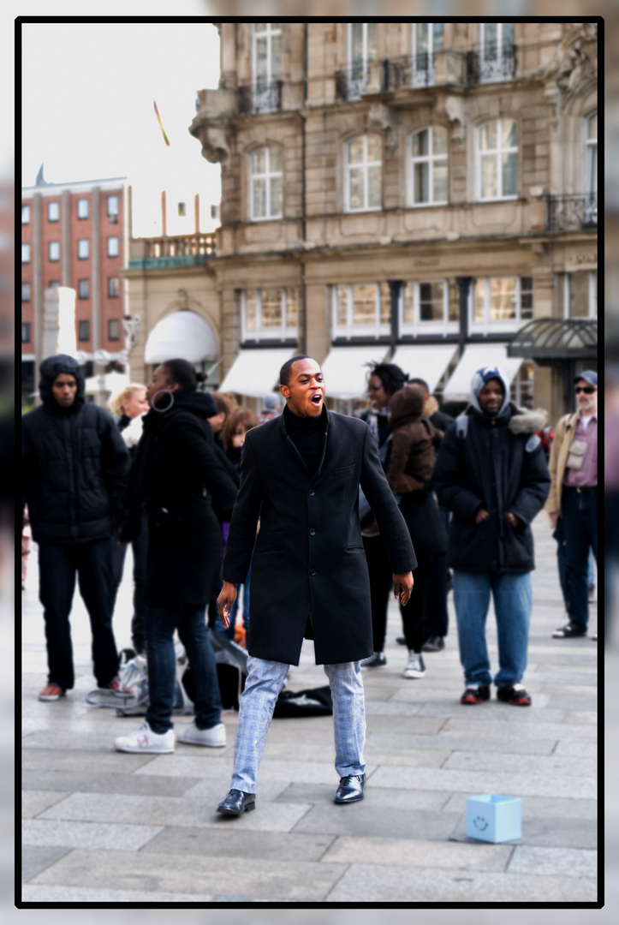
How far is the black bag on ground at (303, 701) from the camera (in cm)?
838.3
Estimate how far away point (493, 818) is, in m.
5.86
